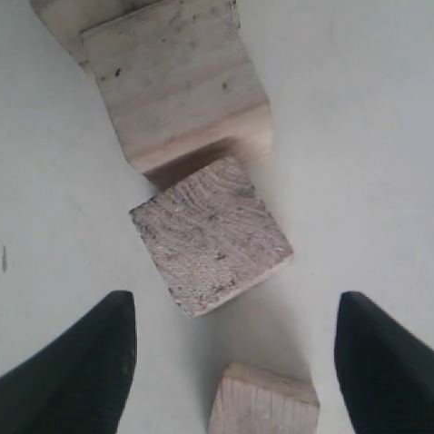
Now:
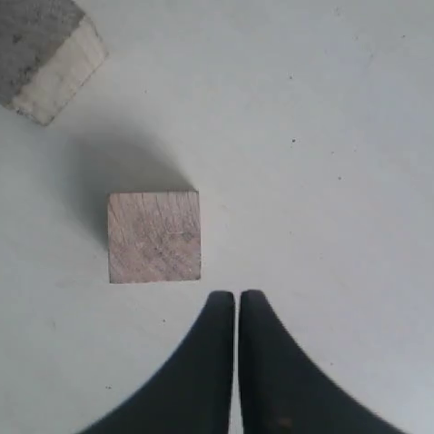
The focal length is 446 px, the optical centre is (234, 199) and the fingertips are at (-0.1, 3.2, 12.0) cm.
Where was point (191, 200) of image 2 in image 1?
[309, 415]
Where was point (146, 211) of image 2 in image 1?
[257, 409]
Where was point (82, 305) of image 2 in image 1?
out of view
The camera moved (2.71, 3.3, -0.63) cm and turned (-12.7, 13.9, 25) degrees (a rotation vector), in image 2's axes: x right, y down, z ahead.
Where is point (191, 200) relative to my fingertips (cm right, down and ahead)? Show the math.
Match in image 1: (309, 415)
Lens distortion: small
With the camera's turn undone = (309, 415) rotated by (12.7, -13.9, -25) degrees = (257, 277)
Parallax in y = 277 - 200 = 77 px
Pixels from centre = 277 - 199 = 78 px
Depth = (focal length * move down - pixels from centre * move ahead) / parallax = (446 * 3.3 - 78 * (-0.63)) / 77 = (1471.8 - (-49.14)) / 77 = 1520.94 / 77 = 19.8 cm
Right of the camera = (x - centre x) * depth / focal length = (191 - 234) * 19.8 / 446 = -1.9 cm
Down from the camera = (y - centre y) * depth / focal length = (200 - 199) * 19.8 / 446 = 0.0 cm
From the fingertips = (right, down, depth) - fingertips = (-1.9, 0.0, 19.8) - (-0.1, 3.2, 12.0) = (-1.8, -3.2, 7.8) cm
Between the fingers? no
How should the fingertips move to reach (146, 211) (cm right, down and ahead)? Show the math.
Match in image 1: (257, 409)
Lens distortion: small
With the camera's turn undone = (257, 409) rotated by (12.7, -13.9, -25) degrees = (214, 296)
Parallax in y = 296 - 211 = 85 px
Pixels from centre = 296 - 199 = 97 px
Depth = (focal length * move down - pixels from centre * move ahead) / parallax = (446 * 3.3 - 97 * (-0.63)) / 85 = (1471.8 - (-61.11)) / 85 = 1532.91 / 85 = 18.0 cm
Right of the camera = (x - centre x) * depth / focal length = (146 - 234) * 18.0 / 446 = -3.6 cm
Down from the camera = (y - centre y) * depth / focal length = (211 - 199) * 18.0 / 446 = 0.5 cm
From the fingertips = (right, down, depth) - fingertips = (-3.6, 0.5, 18.0) - (-0.1, 3.2, 12.0) = (-3.5, -2.7, 6.0) cm
Between the fingers? no
